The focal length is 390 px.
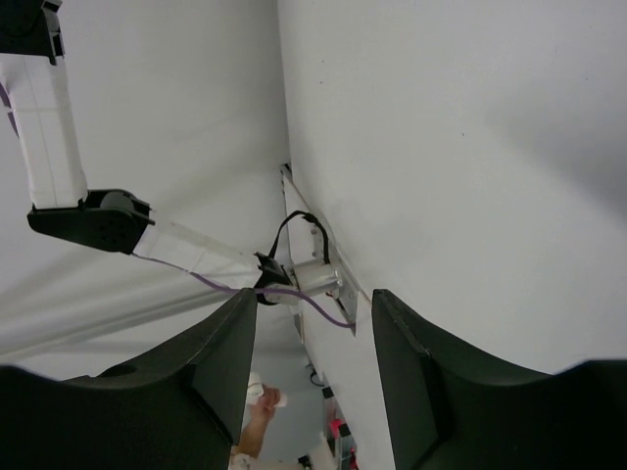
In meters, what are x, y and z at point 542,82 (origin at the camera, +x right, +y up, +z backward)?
(0.130, 0.092, -0.223)

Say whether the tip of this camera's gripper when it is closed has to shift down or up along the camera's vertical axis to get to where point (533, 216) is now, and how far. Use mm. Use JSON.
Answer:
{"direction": "up", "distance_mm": 37}

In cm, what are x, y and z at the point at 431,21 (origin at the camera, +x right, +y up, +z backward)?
(8.7, 17.2, -29.9)

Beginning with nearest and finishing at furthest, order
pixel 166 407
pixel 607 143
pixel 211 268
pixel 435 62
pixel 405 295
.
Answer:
pixel 166 407, pixel 607 143, pixel 435 62, pixel 405 295, pixel 211 268

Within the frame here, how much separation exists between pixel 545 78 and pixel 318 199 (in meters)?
0.514

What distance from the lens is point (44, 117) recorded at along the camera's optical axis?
442mm

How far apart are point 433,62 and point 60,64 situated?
0.414m

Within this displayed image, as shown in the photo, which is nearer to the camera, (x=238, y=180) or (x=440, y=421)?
(x=440, y=421)

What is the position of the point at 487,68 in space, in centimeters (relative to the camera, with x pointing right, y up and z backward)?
(11.3, 11.7, -25.9)

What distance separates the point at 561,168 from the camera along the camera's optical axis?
226 mm

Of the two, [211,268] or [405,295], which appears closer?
[405,295]

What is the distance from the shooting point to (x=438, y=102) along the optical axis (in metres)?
0.317

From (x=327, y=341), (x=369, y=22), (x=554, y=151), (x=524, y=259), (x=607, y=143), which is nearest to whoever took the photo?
(x=607, y=143)

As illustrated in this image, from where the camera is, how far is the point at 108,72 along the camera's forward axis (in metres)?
0.693

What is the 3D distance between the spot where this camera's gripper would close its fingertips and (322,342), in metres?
0.866

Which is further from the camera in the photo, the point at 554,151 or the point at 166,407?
the point at 554,151

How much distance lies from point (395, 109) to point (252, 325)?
0.312 m

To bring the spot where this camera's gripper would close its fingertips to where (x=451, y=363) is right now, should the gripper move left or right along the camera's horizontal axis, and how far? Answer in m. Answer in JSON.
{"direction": "right", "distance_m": 0.029}

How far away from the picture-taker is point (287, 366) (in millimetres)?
1381

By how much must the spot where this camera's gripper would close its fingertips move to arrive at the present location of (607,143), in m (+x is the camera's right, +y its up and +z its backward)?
(0.151, 0.071, -0.048)

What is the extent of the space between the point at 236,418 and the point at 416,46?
0.323 m

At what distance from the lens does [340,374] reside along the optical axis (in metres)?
0.883

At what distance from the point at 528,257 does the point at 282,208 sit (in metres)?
0.793

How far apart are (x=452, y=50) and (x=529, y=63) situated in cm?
7.4

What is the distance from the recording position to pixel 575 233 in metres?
0.228

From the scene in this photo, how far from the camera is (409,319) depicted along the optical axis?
0.351ft

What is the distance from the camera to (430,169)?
353 mm
